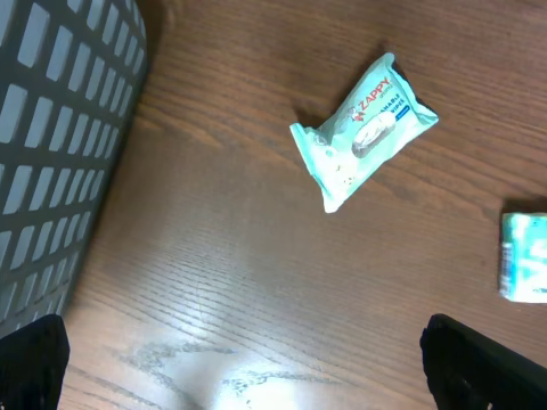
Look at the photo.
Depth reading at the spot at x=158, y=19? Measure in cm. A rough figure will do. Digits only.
34

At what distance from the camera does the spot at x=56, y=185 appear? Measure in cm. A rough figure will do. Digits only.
23

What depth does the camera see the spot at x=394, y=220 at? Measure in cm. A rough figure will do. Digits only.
35

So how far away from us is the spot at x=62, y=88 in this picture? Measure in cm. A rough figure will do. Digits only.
19

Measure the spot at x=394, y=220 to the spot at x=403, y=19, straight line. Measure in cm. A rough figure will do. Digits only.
18

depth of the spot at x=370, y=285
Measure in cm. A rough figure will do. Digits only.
35

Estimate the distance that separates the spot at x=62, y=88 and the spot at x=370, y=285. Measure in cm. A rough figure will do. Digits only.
29

